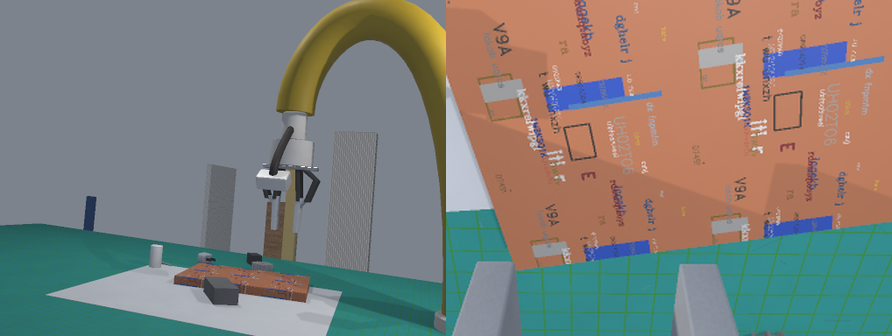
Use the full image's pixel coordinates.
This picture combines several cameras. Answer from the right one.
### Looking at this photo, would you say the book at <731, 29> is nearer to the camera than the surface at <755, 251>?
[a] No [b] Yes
[b] Yes

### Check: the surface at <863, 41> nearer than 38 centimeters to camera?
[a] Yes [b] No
[a] Yes

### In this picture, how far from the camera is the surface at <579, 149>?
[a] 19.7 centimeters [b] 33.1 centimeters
[a] 19.7 centimeters

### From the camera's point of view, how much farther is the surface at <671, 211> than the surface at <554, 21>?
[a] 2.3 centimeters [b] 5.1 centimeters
[b] 5.1 centimeters

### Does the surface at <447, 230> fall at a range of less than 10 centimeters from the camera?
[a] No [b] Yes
[a] No

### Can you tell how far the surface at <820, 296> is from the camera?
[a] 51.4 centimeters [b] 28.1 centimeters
[b] 28.1 centimeters

